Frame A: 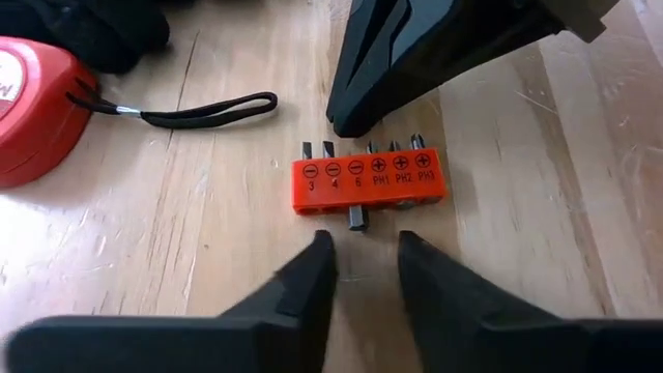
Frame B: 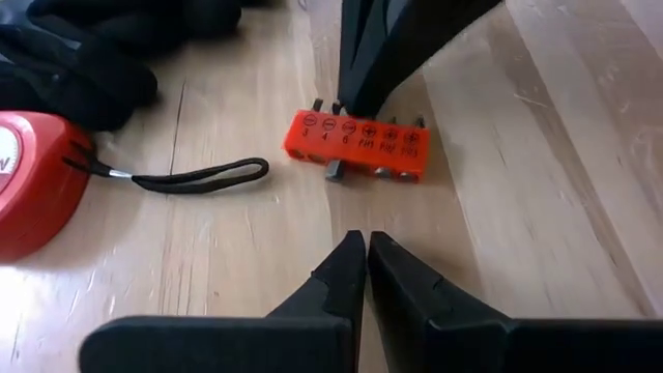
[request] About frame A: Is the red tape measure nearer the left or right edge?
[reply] Left.
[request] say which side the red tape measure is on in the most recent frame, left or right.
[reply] Left.
